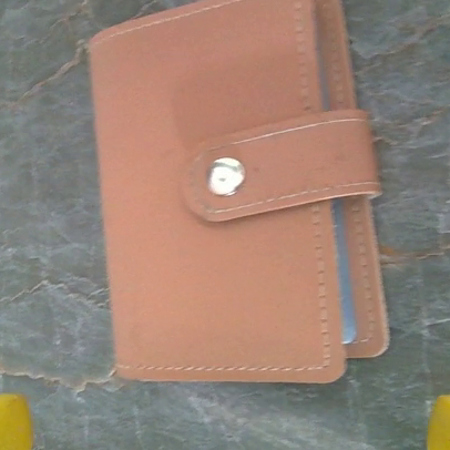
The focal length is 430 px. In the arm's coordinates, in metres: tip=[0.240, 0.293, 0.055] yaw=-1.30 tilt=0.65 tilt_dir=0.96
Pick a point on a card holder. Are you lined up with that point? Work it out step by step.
Card holder: at (235, 202)
Going straight down, the gripper lands at: (260, 394)
Offset right in the picture: about -0.005 m
Offset up in the picture: about 0.048 m
Picture right, in the arm's axes = (cos(yaw), sin(yaw)) = (cos(-1.30), sin(-1.30)) = (0.267, -0.964)
Picture up, in the arm's axes = (-sin(yaw), cos(yaw)) = (0.964, 0.267)
Move = offset right * picture right + offset up * picture up = -0.005 * (0.267, -0.964) + 0.048 * (0.964, 0.267) = (0.045, 0.018) m
New position = tip + move = (0.240, 0.293) + (0.045, 0.018) = (0.285, 0.311) m
Distance to move = sqrt(0.045^2 + 0.018^2) = 0.048 m
Lined up (within 0.02 m)? 0.048 >= 0.02, so no
